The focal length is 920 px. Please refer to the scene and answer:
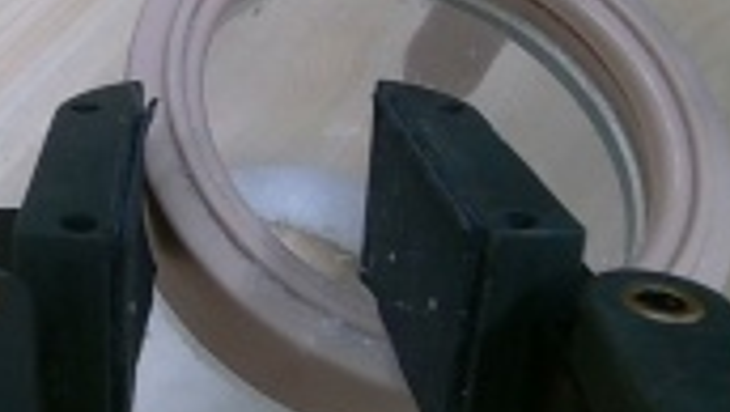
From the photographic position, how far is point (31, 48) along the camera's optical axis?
0.707ft

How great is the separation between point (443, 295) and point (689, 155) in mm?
42

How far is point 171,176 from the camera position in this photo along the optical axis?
0.322 feet

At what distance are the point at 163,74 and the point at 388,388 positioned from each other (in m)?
0.044

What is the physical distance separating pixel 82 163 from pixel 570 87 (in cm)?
7.1

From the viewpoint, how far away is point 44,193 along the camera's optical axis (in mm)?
81

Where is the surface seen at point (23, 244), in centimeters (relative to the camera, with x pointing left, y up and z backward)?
(2.9, -0.3, -7.5)

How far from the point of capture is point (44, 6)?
0.731ft

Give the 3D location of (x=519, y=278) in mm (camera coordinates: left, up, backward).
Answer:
(-13, -6, -82)

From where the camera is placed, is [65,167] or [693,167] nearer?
[65,167]

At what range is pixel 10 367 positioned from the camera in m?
0.063

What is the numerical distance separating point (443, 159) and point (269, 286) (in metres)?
0.022

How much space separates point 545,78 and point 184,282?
0.062m

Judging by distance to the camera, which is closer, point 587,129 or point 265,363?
point 265,363

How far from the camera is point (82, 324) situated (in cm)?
7.7

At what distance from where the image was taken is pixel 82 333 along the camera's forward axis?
0.077 metres

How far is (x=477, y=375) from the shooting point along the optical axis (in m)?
0.084

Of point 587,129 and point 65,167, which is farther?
point 587,129

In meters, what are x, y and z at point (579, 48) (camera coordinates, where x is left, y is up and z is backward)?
(-0.028, 0.021, -0.128)

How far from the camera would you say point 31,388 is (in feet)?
0.202
